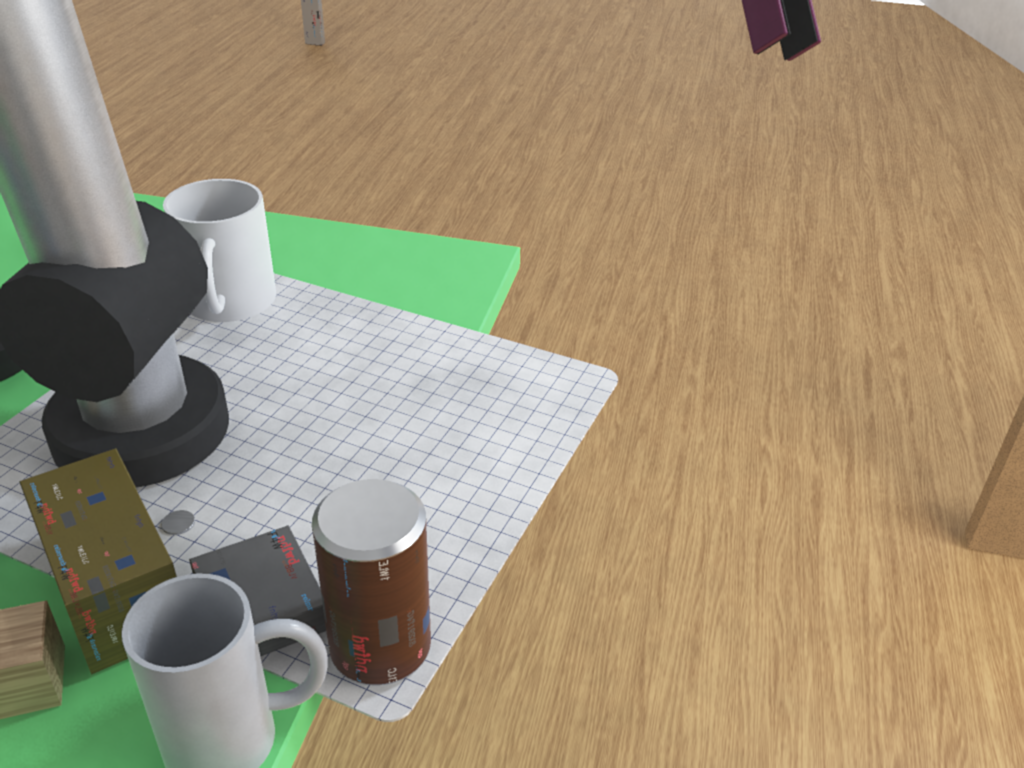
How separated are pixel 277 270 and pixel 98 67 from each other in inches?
122.52

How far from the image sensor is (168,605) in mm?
553

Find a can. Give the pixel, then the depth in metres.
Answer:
[374,579], 0.558 metres

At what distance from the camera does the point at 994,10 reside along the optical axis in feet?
13.17

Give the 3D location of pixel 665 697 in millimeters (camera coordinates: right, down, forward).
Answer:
(241, 493, 1554)

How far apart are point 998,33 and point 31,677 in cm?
438.6

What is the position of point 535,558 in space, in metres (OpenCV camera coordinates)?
(0.042, 0.314, 1.779)

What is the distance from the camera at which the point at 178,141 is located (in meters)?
3.15

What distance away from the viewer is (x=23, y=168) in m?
0.62

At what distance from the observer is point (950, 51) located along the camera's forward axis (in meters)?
4.03

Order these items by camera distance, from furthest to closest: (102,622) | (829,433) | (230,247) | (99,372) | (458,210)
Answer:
(458,210) → (829,433) → (230,247) → (99,372) → (102,622)

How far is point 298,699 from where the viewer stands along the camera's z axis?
58.1 centimetres

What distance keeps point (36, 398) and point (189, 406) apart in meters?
0.16

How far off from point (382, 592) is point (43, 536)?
23.1cm

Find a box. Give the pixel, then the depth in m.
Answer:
[97, 548], 0.617 m

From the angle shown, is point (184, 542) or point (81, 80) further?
point (184, 542)

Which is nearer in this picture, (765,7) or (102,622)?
(765,7)

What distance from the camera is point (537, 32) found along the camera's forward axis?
4088mm

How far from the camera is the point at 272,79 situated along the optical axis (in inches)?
141.66
